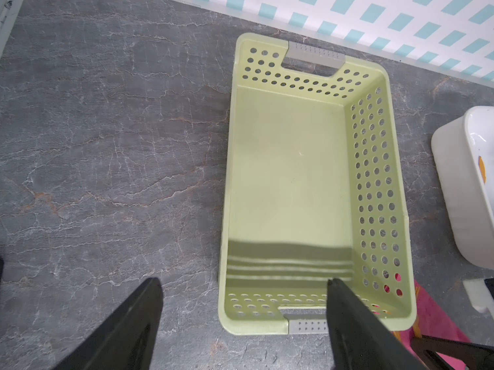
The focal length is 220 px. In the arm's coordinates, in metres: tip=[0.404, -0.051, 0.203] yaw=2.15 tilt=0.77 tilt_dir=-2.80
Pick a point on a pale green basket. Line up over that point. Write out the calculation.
Pale green basket: at (373, 180)
Where the gripper would land: (206, 255)
Error right in the image ≈ 0.216 m
Error up in the image ≈ 0.087 m
Image right, in the arm's axes = (cos(yaw), sin(yaw)) = (cos(2.15), sin(2.15)) = (-0.547, 0.837)
Image up, in the arm's axes = (-sin(yaw), cos(yaw)) = (-0.837, -0.547)
Move = error right × image right + error up × image up = 0.216 × (-0.547, 0.837) + 0.087 × (-0.837, -0.547) = (-0.191, 0.133) m
Goal = tip + move = (0.404, -0.051) + (-0.191, 0.133) = (0.213, 0.082) m
Length of the move = √((-0.191)² + 0.133²) = 0.233 m
Lined up to begin with (within 0.02 m)? 0.233 ≥ 0.02, so no
